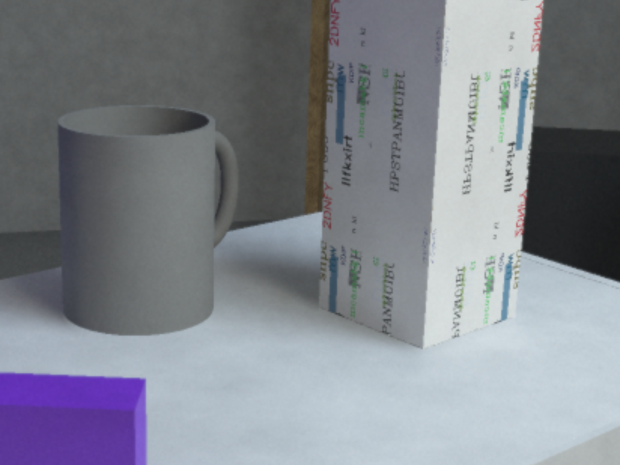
Which one is closer to the lens, pixel (364,375) or the block at (54,440), in this image?
A: the block at (54,440) B: pixel (364,375)
Answer:
A: the block at (54,440)
Which one is closer to the lens, the mug at (142,217) or pixel (539,193), in this image?
A: the mug at (142,217) B: pixel (539,193)
Answer:
A: the mug at (142,217)
Which one is closer to the lens, the box at (428,139) or pixel (309,268), in this image?
A: the box at (428,139) B: pixel (309,268)
Answer:
A: the box at (428,139)
How far off is pixel (170,152) from whoever took this picture?
A: 303 millimetres B: 565 millimetres
Answer:
B: 565 millimetres
Pixel (190,316) — depth?
A: 355 millimetres B: 598 millimetres C: 211 millimetres D: 125 millimetres
Answer:
B: 598 millimetres
Let me know whether pixel (349,68) is farther from the camera than 1000 millimetres.
A: No B: Yes
Answer:
A: No
